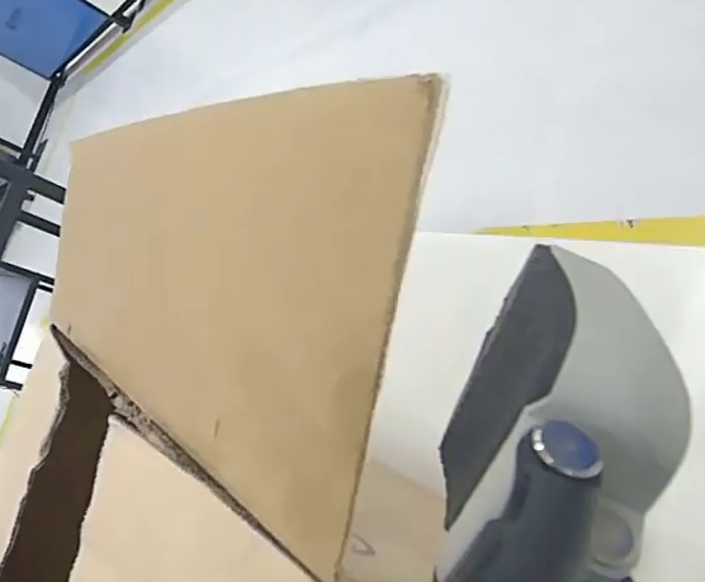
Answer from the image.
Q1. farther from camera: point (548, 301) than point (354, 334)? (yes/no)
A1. no

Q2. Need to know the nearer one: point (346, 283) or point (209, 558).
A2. point (346, 283)

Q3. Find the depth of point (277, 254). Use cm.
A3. 15.6 cm

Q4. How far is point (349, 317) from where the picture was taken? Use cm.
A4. 13.9 cm

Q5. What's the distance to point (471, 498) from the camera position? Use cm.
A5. 8.2 cm

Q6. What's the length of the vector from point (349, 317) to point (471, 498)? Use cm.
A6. 6.2 cm

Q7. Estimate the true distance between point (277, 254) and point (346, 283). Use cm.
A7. 2.5 cm

